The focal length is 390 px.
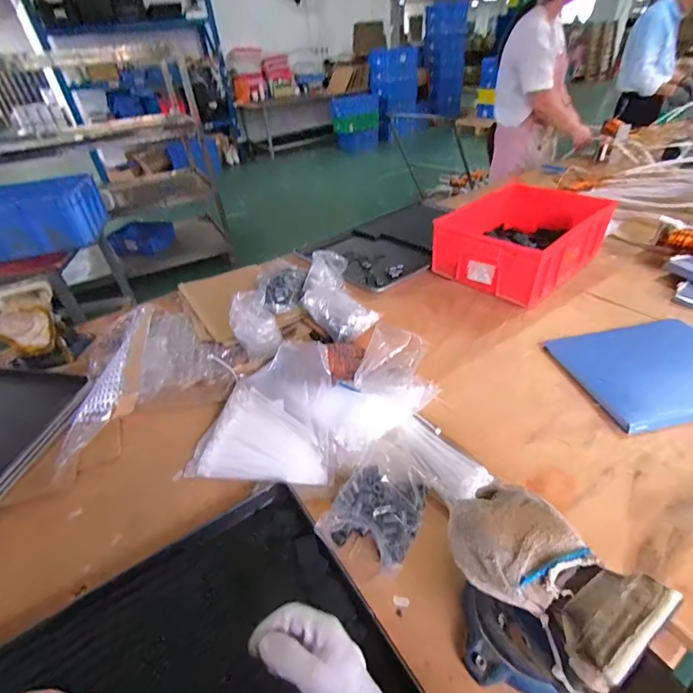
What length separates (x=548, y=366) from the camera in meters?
0.747

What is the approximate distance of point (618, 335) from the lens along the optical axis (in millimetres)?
776

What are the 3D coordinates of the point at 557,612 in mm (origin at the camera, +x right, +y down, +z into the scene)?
(187, 236, 341)

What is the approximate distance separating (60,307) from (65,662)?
1694 mm

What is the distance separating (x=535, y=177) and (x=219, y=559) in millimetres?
1876

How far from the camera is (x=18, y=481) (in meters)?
0.621

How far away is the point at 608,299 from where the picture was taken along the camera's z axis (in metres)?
0.914

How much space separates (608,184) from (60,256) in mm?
2102

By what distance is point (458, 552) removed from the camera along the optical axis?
0.403 m

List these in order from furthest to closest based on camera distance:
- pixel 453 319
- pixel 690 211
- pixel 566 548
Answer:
pixel 690 211 → pixel 453 319 → pixel 566 548

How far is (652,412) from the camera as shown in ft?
2.031

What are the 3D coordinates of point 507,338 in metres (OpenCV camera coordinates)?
(0.348, -0.018, 0.831)

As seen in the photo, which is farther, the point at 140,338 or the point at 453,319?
the point at 453,319

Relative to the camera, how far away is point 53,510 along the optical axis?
60.1 centimetres

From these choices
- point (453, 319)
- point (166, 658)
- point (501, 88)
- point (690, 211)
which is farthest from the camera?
point (501, 88)

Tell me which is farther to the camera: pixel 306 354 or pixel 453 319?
pixel 453 319

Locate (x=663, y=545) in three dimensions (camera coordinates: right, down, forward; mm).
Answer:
(396, 249, 481)

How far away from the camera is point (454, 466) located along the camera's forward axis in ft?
1.956

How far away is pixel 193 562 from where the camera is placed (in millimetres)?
514

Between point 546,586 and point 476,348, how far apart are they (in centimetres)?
51.7

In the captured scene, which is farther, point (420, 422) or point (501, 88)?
point (501, 88)

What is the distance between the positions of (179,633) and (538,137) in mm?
2235

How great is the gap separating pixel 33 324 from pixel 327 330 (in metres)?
0.615
